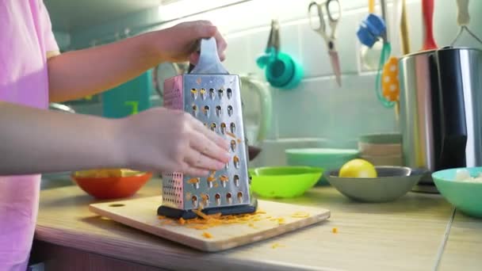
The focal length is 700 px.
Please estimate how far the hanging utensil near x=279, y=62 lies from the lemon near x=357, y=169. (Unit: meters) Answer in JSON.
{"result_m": 0.44}
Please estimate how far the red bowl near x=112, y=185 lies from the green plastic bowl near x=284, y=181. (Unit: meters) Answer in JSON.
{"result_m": 0.36}
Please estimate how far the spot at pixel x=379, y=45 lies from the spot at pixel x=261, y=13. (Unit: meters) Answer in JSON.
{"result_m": 0.34}
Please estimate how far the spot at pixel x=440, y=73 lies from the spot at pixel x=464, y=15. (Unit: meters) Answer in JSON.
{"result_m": 0.16}
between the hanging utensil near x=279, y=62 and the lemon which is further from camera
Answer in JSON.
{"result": "hanging utensil"}
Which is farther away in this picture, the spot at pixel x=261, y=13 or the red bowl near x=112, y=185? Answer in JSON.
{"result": "spot at pixel x=261, y=13"}
